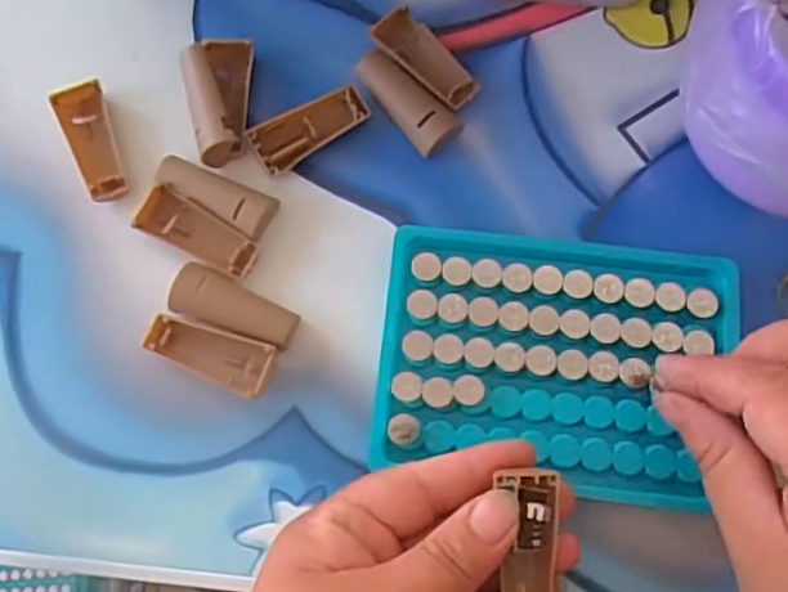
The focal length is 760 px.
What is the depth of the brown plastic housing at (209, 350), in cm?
29.4
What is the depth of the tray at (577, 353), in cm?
28.7
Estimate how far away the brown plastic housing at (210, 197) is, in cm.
30.6
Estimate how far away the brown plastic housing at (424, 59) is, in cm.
31.9
